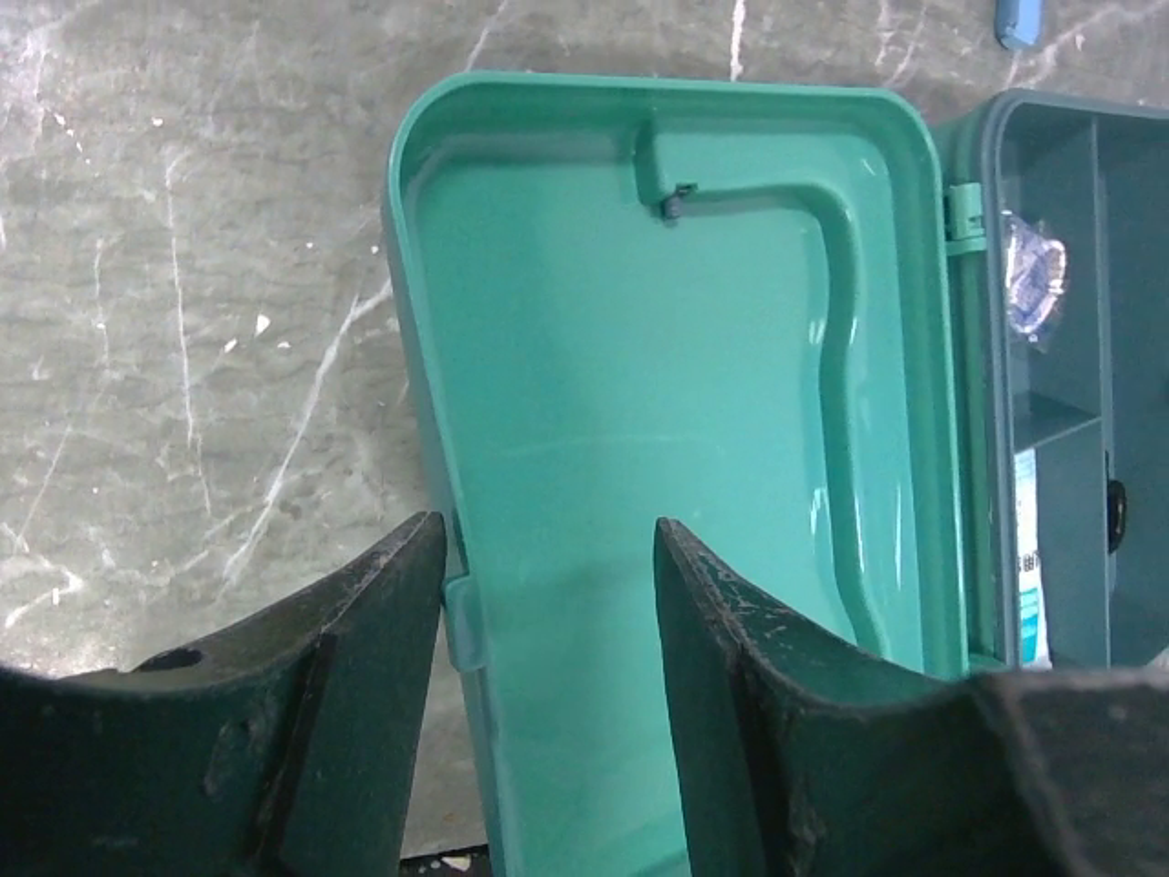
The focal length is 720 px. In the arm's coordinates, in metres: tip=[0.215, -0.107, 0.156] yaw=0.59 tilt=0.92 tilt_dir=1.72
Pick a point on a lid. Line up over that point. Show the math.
Lid: at (640, 457)
Spot straight below the gripper: (571, 527)
Gap right in the image ≈ 0.016 m
Gap up in the image ≈ 0.015 m
Image right, in the arm's axes = (cos(yaw), sin(yaw)) = (cos(0.59), sin(0.59)) = (0.831, 0.556)
Image up, in the arm's axes = (-sin(yaw), cos(yaw)) = (-0.556, 0.831)
Move = gap right × image right + gap up × image up = 0.016 × (0.831, 0.556) + 0.015 × (-0.556, 0.831) = (0.005, 0.021) m
Goal = tip + move = (0.215, -0.107) + (0.005, 0.021) = (0.220, -0.086) m
Length of the move = √(0.005² + 0.021²) = 0.022 m
Lined up before moving (within 0.02 m)? 0.022 ≥ 0.02, so no
